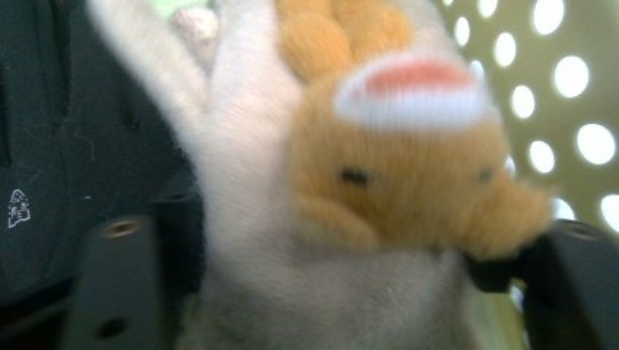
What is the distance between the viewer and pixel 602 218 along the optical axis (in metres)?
0.06

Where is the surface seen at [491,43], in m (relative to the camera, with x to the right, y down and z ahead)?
(0.051, -0.038, 0.089)

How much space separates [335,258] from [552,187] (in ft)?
0.16

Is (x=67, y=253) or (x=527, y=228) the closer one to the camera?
(x=527, y=228)

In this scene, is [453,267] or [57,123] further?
[57,123]

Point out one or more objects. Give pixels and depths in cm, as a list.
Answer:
- perforated wall [568, 94]: 6.9 cm

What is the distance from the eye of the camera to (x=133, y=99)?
0.352ft

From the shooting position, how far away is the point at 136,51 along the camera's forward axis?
0.10 meters

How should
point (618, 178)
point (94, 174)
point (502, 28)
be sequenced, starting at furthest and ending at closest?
1. point (94, 174)
2. point (502, 28)
3. point (618, 178)

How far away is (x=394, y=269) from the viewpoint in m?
0.07

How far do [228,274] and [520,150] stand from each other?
0.08 metres

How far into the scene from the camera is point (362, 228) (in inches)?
2.77

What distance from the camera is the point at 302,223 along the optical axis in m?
0.07

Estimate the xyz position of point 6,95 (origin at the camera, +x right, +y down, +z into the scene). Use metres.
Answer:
(-0.112, -0.030, 0.117)

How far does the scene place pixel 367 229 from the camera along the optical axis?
71 millimetres

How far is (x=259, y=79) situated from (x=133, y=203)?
0.195ft

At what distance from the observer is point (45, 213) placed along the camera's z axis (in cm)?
10.8
